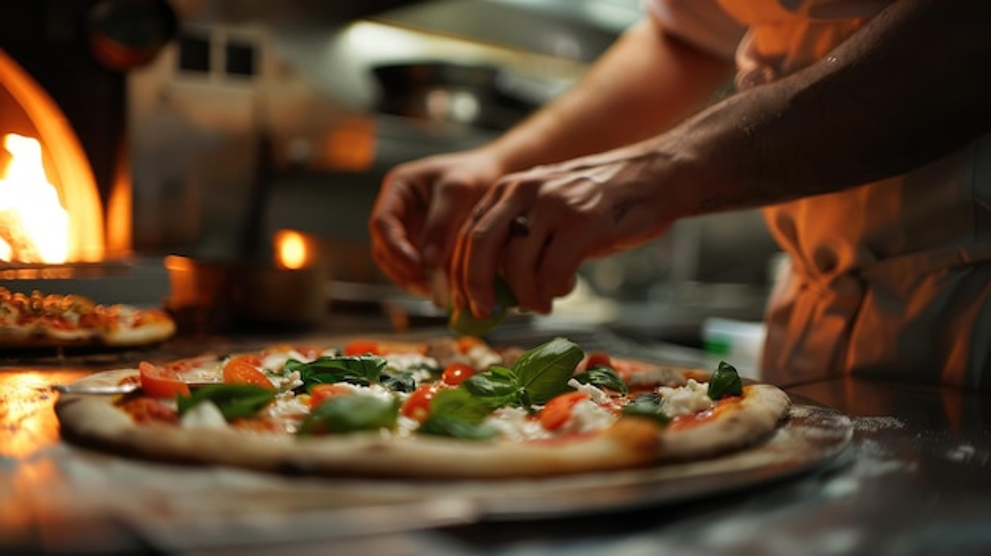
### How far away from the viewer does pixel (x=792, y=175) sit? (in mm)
728mm

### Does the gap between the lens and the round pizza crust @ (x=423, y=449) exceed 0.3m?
yes

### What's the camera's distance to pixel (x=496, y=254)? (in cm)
75.5cm

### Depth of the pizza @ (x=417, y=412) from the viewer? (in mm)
640mm

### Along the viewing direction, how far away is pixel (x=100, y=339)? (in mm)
851mm

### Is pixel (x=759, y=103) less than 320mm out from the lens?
no

